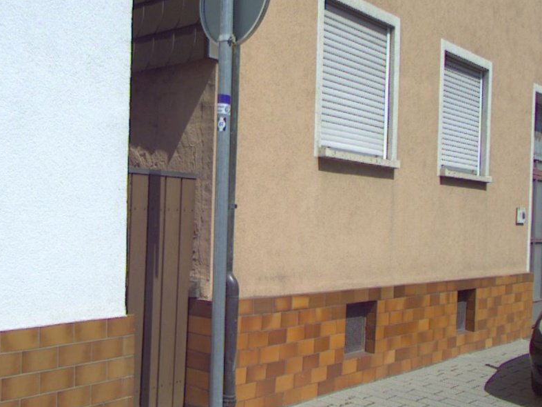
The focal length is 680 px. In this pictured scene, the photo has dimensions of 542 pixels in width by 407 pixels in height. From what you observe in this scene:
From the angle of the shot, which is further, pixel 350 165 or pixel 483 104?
pixel 483 104

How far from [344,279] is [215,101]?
2171mm

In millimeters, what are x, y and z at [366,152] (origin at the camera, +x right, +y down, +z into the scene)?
(821, -434, 6341)

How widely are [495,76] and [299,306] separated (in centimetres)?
475

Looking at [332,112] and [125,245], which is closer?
[125,245]

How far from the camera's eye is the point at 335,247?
6094 millimetres

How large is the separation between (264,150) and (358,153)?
48.8 inches

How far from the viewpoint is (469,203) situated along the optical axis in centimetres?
841

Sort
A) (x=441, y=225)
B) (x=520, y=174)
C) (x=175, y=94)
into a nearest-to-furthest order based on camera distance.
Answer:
1. (x=175, y=94)
2. (x=441, y=225)
3. (x=520, y=174)

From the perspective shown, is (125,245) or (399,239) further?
(399,239)

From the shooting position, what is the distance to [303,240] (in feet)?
18.8

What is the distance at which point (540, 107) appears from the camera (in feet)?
36.8

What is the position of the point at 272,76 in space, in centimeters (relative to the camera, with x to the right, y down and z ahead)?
(-1, -93, 538)

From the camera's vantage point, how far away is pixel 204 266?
4.86m

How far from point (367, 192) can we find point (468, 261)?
2.49m

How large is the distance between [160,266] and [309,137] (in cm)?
183

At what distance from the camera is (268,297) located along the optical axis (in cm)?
519

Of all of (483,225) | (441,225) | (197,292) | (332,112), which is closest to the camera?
(197,292)

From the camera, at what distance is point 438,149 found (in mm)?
7742

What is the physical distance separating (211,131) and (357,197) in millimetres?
1964

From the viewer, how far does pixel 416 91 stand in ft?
24.0

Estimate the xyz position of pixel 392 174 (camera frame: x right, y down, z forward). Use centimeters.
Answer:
(114, -26, 694)

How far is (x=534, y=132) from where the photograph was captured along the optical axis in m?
10.9
